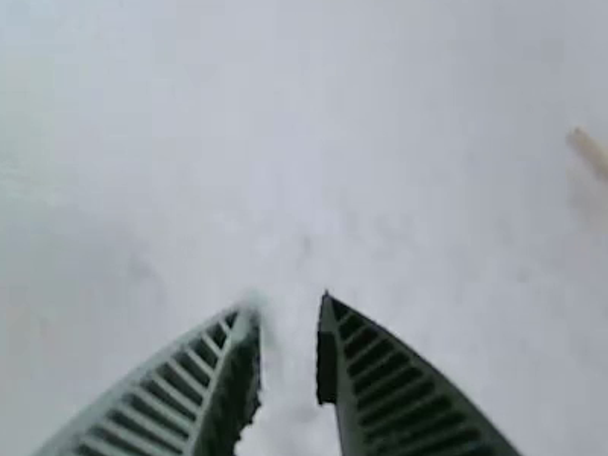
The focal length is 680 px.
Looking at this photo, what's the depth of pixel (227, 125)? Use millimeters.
~314 millimeters
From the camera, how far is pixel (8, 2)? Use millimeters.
~354 millimeters
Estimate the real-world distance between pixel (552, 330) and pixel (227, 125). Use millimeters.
~163 millimeters
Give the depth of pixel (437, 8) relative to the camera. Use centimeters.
~32.8 centimeters
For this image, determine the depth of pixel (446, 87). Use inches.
~12.2 inches
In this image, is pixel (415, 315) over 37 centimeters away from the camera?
No
